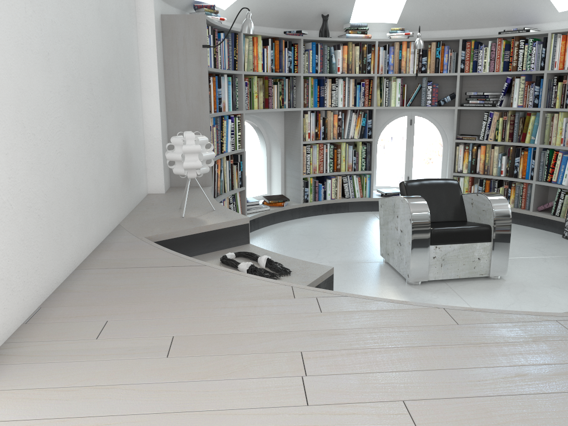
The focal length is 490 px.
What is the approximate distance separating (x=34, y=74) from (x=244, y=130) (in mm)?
3167

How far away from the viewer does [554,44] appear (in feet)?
16.3

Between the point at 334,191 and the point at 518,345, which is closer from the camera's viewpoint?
the point at 518,345

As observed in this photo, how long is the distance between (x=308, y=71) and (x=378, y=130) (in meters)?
1.28

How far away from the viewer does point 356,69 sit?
573 cm

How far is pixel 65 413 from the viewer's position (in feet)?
3.96

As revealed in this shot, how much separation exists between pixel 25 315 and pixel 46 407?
1.90 feet

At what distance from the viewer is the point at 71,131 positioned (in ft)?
7.16

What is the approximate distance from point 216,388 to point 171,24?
10.5ft

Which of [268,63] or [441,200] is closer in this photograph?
[441,200]

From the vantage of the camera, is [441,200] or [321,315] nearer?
[321,315]

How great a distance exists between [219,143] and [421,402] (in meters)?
3.51

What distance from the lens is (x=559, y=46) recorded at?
4.92 metres

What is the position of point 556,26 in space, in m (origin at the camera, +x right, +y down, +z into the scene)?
(2.89, -1.82, 5.22)

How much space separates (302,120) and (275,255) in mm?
2954

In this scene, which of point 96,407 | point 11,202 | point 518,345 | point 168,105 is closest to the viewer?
point 96,407

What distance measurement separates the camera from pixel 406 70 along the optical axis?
5781 mm

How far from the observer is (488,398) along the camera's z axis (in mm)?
1258

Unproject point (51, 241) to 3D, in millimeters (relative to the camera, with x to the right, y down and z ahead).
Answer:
(-918, 171, 1939)

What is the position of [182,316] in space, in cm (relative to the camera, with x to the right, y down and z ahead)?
(-36, 42, 173)

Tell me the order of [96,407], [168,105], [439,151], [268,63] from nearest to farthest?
[96,407] → [168,105] → [268,63] → [439,151]

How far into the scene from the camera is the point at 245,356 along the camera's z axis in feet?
4.79

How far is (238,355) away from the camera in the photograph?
147cm
